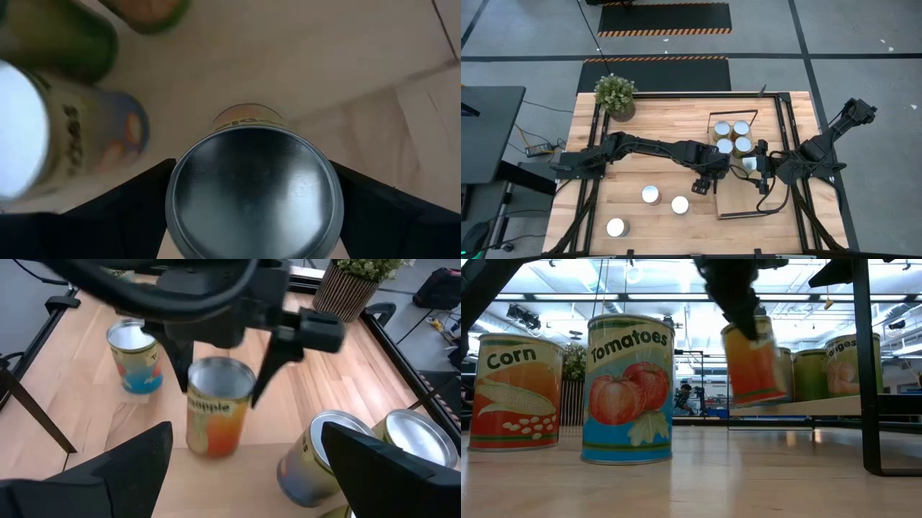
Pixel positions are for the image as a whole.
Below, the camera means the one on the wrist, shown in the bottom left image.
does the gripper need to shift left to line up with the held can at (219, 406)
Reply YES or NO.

YES.

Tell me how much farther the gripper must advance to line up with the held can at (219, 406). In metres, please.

0.105 metres along the approach axis.

